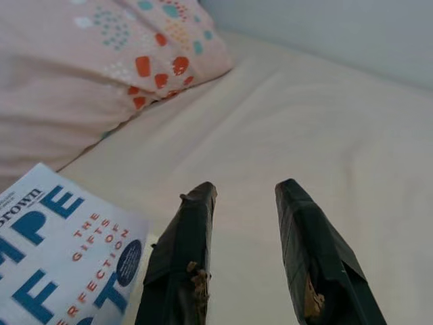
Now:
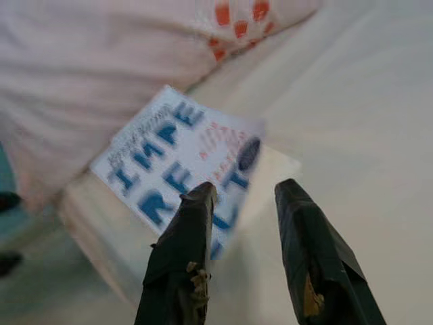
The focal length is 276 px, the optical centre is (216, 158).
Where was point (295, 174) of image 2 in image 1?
hidden
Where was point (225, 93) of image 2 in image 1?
[143, 141]
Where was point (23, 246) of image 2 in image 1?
out of view
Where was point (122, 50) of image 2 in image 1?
[26, 94]
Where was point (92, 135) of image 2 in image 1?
out of view
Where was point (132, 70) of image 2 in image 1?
[38, 115]
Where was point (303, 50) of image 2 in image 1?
[220, 104]
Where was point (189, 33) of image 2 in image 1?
[106, 81]
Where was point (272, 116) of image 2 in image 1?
[188, 168]
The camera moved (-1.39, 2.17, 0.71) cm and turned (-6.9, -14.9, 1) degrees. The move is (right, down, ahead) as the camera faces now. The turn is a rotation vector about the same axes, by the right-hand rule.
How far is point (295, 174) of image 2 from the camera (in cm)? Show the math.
Same point in image 1: hidden, so can't triangulate
Depth ≈ 27.3 cm
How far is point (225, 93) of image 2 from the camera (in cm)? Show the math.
Same point in image 1: (143, 141)
Lens distortion: small
Without the rotation = (143, 141) rotated by (6.9, 14.9, -1) degrees = (215, 109)
Parallax in y = 109 − 93 = 16 px
Pixels from centre = 109 − 158 = -49 px
Depth = (focal length × move down − pixels from centre × move ahead) / parallax = (276 × 2.17 − (-49) × 0.71) / 16 = (598.92 − (-34.79)) / 16 = 633.71 / 16 = 39.6 cm
